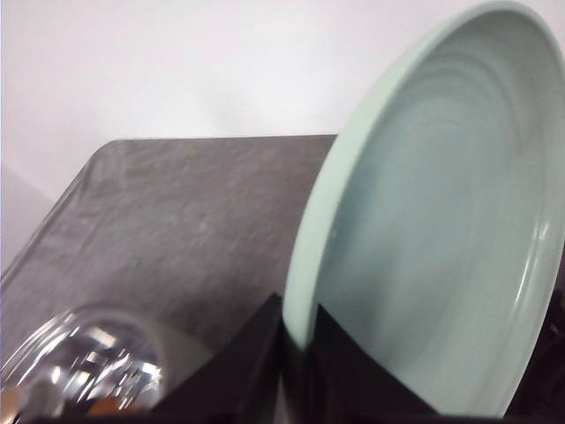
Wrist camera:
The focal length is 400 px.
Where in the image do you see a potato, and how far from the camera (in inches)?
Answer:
This photo doesn't show any potato.
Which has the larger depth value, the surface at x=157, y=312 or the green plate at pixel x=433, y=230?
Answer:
The surface at x=157, y=312.
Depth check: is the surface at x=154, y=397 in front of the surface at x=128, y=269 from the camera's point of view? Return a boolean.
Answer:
True
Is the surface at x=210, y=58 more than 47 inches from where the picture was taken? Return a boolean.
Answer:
False
